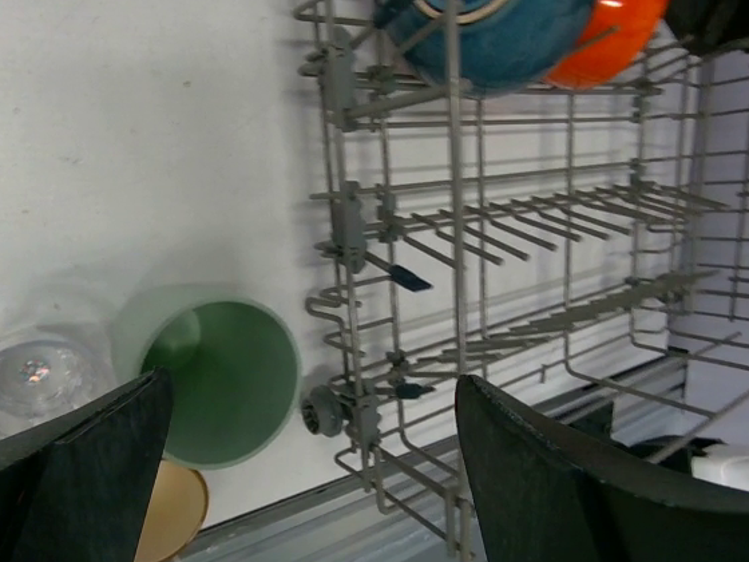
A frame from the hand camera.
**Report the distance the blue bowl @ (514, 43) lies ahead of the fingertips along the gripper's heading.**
7.5 inches

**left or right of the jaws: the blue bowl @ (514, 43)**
Right

